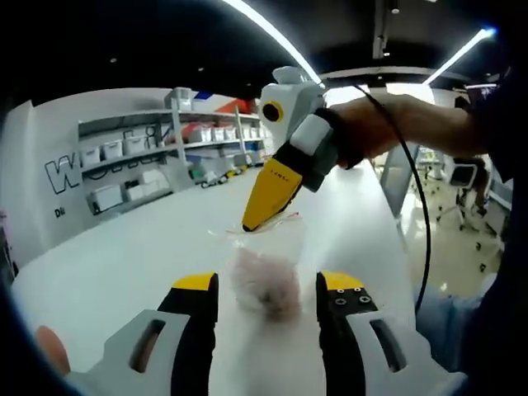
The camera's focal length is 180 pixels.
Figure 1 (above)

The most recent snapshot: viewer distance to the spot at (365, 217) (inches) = 12.1
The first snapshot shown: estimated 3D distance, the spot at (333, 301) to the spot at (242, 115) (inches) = 158.7
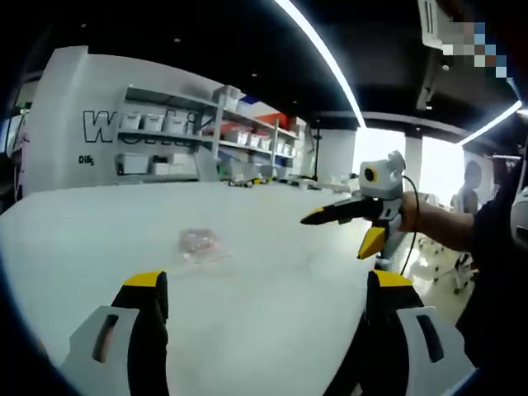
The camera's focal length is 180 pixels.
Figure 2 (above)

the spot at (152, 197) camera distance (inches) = 23.8
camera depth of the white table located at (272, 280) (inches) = 9.1
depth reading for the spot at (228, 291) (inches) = 7.6
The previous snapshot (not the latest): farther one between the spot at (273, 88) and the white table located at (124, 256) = white table located at (124, 256)
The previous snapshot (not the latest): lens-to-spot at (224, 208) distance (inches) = 21.3
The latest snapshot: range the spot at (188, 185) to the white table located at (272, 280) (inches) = 38.8
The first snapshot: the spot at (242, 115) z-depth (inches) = 140.7
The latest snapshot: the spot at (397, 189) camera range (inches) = 9.0
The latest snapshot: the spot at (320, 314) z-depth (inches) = 6.5
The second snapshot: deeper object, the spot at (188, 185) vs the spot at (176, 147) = spot at (176, 147)
